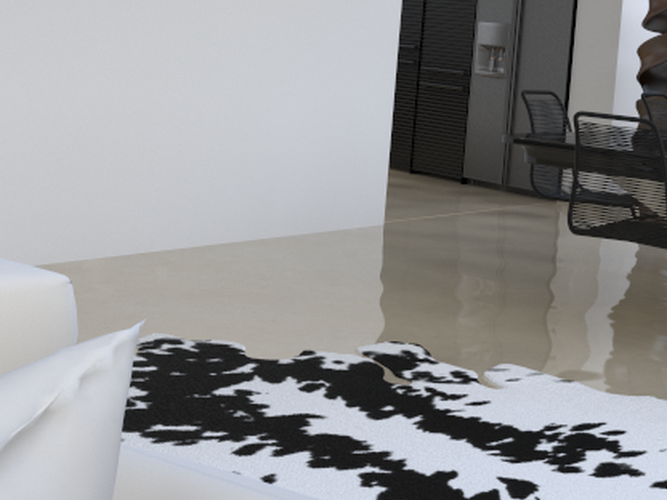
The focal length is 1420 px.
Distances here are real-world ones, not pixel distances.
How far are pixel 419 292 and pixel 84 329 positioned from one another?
1663mm

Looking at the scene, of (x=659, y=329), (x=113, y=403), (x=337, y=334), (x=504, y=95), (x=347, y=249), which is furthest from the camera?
(x=504, y=95)

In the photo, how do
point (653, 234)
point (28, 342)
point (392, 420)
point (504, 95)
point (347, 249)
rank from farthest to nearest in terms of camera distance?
point (504, 95) > point (347, 249) > point (653, 234) > point (392, 420) > point (28, 342)

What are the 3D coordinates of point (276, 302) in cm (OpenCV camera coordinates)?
(-23, 21, 593)

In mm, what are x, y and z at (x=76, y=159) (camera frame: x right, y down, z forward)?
(-1125, -406, 6460)

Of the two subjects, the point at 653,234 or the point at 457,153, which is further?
the point at 457,153

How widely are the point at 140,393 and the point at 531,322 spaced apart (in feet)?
6.52

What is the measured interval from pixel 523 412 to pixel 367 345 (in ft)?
3.05

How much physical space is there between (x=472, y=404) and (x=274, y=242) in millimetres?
3105

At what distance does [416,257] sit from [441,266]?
10.6 inches

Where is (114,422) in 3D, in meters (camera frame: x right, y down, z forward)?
(-0.12, 0.09, 0.83)

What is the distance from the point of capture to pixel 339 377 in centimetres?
472

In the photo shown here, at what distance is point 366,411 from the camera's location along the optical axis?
433 cm

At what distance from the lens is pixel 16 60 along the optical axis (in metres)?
6.11

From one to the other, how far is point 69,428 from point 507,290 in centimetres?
579

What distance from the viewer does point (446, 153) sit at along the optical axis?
433 inches

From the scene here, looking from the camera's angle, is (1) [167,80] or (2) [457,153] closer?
(1) [167,80]

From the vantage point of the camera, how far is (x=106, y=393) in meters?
0.83

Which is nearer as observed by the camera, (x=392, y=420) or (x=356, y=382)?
(x=392, y=420)

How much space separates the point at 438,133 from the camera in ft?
36.2

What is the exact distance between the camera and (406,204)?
9.40 meters

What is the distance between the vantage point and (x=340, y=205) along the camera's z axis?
8019 millimetres

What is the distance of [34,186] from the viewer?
6.31 m
